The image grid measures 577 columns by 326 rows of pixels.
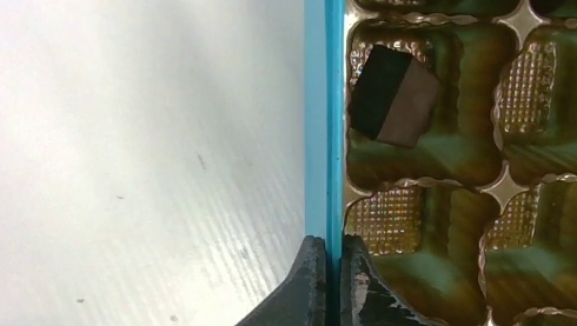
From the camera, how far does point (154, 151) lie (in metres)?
0.220

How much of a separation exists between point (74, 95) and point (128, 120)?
2.4 centimetres

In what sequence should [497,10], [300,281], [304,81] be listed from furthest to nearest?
[304,81]
[497,10]
[300,281]

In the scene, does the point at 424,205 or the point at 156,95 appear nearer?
the point at 424,205

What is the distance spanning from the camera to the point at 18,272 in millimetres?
228

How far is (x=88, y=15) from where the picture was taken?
21.9 centimetres

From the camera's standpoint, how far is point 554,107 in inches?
7.25

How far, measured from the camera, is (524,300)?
175mm

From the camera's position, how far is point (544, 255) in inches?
7.19

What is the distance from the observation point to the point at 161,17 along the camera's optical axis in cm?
21.6

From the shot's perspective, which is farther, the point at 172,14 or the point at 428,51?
the point at 172,14

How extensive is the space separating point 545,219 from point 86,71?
19.3cm

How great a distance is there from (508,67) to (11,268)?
0.719ft

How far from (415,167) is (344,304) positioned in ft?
0.330

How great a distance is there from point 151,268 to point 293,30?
117 mm

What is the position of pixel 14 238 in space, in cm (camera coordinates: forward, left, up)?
(22.7, 11.5, -3.2)

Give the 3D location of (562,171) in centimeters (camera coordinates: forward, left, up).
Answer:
(18.1, -10.3, -0.3)

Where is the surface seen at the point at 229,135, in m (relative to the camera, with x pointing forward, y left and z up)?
(0.217, 0.024, 0.011)

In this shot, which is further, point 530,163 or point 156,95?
point 156,95

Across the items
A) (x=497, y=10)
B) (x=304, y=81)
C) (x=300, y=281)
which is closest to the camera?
(x=300, y=281)

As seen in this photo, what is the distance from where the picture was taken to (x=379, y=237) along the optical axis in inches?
7.40

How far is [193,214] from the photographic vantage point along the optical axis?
0.723 ft

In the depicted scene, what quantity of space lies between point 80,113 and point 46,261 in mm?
65
